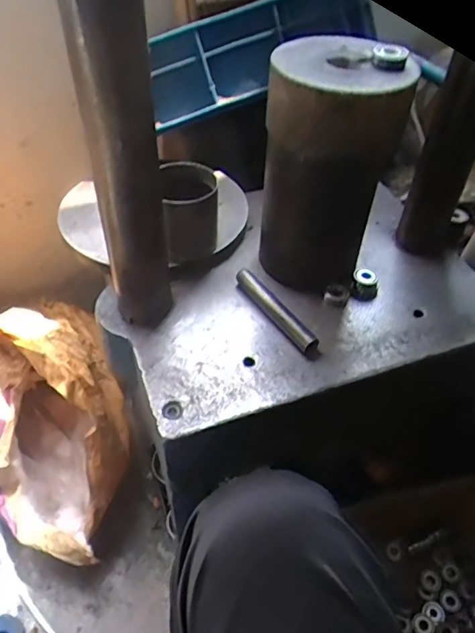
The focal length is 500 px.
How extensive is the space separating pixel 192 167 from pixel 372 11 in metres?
0.362

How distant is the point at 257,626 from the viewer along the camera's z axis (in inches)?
13.16

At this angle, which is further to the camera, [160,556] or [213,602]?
[160,556]

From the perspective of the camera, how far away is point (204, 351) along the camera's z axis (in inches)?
22.04

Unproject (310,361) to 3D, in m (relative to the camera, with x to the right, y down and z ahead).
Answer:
(0.081, 0.050, 0.553)

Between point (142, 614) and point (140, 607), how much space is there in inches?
0.44

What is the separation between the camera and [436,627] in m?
0.729

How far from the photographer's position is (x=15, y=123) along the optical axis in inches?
35.85

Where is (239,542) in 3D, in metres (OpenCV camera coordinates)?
(0.001, 0.164, 0.363)

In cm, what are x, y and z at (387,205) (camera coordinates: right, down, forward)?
(22.5, -16.6, 75.0)

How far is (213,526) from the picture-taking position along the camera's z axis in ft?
1.269

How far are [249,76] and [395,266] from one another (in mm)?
348

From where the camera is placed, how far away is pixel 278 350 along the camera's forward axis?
56.5cm

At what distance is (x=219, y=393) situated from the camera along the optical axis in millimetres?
525

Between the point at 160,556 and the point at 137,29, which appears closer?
the point at 137,29

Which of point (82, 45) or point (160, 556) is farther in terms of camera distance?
point (160, 556)

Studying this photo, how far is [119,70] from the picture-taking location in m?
0.392

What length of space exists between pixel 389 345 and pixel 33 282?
901 mm

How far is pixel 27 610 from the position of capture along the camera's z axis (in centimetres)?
76.1

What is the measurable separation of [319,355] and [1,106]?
72.9 cm

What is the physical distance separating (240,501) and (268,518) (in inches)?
1.04

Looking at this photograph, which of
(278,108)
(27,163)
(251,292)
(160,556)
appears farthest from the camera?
(27,163)

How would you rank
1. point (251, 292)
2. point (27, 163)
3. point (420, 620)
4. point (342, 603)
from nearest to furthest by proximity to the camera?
1. point (342, 603)
2. point (251, 292)
3. point (420, 620)
4. point (27, 163)
